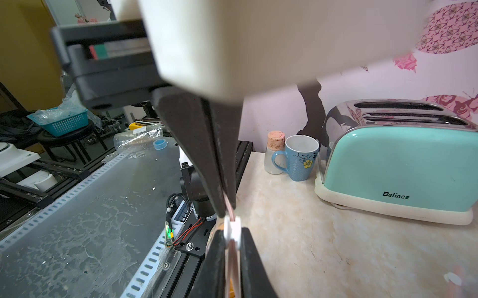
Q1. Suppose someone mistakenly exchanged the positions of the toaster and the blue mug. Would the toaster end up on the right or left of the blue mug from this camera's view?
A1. left

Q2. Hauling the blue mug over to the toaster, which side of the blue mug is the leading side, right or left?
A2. right

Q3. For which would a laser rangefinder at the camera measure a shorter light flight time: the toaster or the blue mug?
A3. the toaster

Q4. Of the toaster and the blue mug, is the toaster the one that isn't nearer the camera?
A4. no

